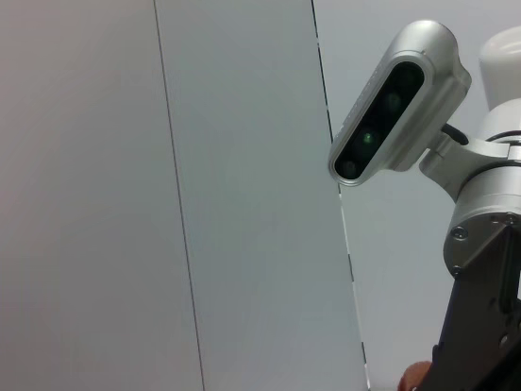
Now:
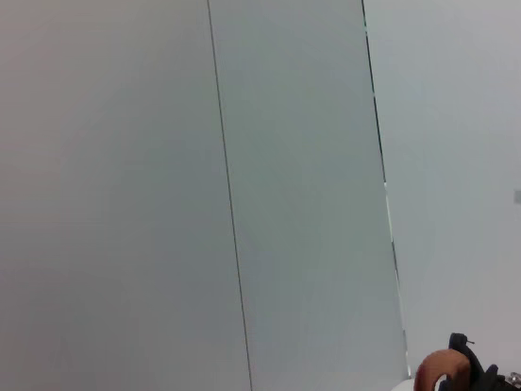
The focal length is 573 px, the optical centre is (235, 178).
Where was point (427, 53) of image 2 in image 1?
[377, 65]
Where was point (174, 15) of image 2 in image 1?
[118, 27]
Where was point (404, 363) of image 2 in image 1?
[363, 375]
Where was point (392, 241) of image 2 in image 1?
[348, 253]
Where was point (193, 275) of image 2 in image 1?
[142, 296]
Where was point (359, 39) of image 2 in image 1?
[310, 51]
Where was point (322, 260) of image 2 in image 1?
[278, 274]
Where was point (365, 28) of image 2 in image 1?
[317, 40]
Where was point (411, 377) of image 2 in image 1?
[371, 389]
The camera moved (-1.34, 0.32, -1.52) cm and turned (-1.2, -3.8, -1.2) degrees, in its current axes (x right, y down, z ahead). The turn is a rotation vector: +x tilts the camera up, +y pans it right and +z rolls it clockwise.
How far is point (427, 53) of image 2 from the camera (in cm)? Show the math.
Match in image 1: (377, 65)
Lens distortion: small
Without the rotation = (377, 65) rotated by (1.2, 3.8, 1.2) degrees = (421, 54)
Disparity in x = 421 − 427 = -6 px, too small to triangulate
Depth by eye ≈ 92.9 cm
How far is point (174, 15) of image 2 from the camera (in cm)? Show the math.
Match in image 1: (118, 27)
Lens distortion: small
Without the rotation = (118, 27) rotated by (1.2, 3.8, 1.2) degrees = (160, 14)
Disparity in x = 160 − 174 = -14 px
Pixels from centre = 160 − 235 = -75 px
Depth = (focal length × move right − pixels from centre × move ahead) / disparity = (573 × (-1.34) − (-75) × (-1.52)) / (-14) = (-767.82 − 114) / (-14) = -881.82 / (-14) = 63.0 cm
